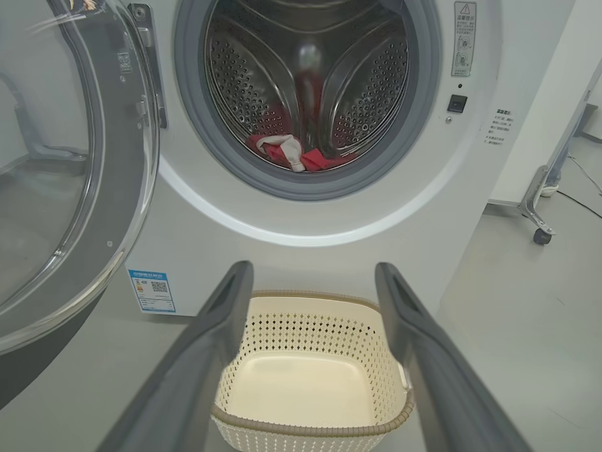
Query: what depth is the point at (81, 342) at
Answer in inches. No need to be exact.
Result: 21
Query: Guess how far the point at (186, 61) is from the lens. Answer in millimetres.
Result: 370
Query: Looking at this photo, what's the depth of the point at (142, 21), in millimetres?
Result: 348
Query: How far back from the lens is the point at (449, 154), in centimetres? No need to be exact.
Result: 41
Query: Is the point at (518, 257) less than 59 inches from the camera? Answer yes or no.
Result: Yes.
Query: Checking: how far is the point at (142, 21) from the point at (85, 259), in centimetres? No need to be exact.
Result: 27
